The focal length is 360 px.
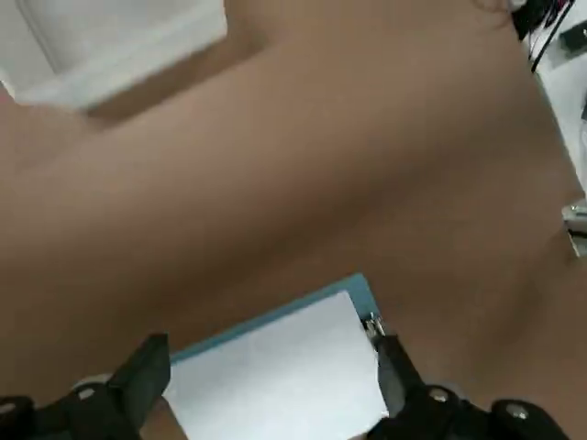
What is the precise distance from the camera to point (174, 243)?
1.572ft

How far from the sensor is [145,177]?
0.467m

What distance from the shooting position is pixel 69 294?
482mm

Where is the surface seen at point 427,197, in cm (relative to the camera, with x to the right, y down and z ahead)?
(18.1, -3.8, 48.4)

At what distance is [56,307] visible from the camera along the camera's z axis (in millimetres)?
483

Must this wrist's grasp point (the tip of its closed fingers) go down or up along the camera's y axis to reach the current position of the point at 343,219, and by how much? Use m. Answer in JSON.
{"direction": "up", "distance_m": 0.058}

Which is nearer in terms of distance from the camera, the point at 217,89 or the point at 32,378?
the point at 217,89

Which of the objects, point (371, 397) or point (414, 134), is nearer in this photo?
point (414, 134)

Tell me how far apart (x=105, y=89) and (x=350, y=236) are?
1.161 feet

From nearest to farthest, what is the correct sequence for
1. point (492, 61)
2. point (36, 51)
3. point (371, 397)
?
point (36, 51)
point (492, 61)
point (371, 397)

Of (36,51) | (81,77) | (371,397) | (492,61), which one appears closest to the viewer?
(81,77)

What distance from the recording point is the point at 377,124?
1.541 ft

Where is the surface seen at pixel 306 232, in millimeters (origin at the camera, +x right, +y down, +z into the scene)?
(16, 10, 484)

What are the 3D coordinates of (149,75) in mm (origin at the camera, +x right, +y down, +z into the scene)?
(-186, -191, 451)

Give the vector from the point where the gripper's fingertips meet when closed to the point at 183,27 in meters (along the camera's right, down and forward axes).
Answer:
(-0.105, -0.252, 0.204)

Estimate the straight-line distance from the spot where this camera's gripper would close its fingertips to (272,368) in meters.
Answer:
0.381

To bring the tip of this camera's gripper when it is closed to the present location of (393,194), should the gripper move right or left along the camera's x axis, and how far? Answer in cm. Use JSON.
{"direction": "right", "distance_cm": 14.1}

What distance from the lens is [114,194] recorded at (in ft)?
1.535

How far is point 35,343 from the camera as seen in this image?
488 millimetres

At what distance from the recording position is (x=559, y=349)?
1.690ft

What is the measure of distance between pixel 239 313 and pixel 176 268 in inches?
4.18

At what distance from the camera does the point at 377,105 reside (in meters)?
0.467

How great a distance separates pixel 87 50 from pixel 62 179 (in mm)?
167

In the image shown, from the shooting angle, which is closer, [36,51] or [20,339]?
[36,51]

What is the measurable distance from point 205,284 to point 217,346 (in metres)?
0.090

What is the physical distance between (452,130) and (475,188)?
0.279 ft

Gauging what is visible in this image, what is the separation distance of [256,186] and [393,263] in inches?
8.47
